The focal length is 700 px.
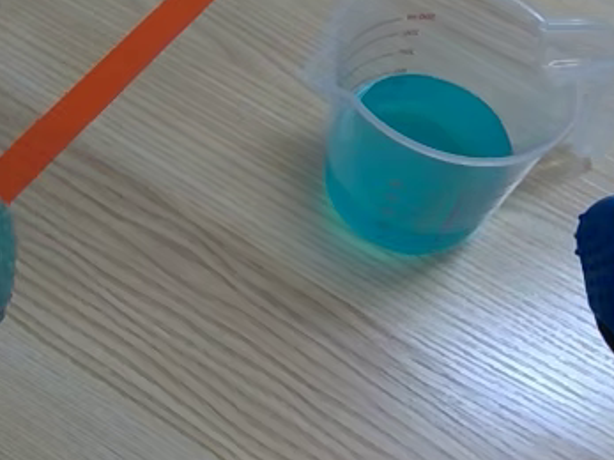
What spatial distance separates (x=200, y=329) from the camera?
0.290 metres

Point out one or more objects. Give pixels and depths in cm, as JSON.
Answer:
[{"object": "blue cup", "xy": [430, 119], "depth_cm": 30.5}]

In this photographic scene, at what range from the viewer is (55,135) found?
0.325 metres

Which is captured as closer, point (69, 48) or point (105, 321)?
point (105, 321)

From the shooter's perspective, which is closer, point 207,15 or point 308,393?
point 308,393

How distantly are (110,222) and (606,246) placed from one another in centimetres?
24.3

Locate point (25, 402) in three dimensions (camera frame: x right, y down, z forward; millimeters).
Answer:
(-107, 66, 274)

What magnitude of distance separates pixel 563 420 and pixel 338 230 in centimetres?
12.4

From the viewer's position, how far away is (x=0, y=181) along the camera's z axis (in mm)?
314

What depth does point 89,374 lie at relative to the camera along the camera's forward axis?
0.280 metres

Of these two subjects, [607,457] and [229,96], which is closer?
[607,457]

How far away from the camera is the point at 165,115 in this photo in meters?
0.333

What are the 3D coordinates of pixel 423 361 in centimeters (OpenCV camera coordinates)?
(4.9, 5.5, 28.8)

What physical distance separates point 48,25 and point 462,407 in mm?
270

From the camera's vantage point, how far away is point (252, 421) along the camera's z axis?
0.275 m

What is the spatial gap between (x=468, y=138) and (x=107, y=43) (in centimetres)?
18.5

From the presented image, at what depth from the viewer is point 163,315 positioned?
0.291 metres

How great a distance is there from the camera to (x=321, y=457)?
0.886ft
